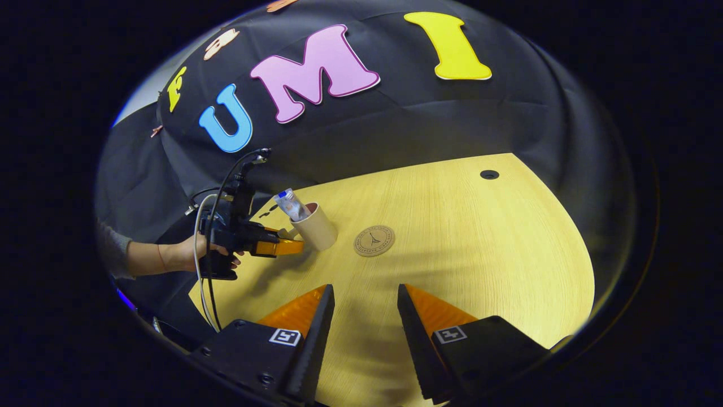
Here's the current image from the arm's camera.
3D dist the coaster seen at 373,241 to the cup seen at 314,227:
125 millimeters
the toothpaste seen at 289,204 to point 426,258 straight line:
273 millimeters
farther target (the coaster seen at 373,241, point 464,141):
Point 464,141
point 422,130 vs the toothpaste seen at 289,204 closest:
The toothpaste seen at 289,204
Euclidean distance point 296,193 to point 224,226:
564 millimeters
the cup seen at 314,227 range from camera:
367 millimeters
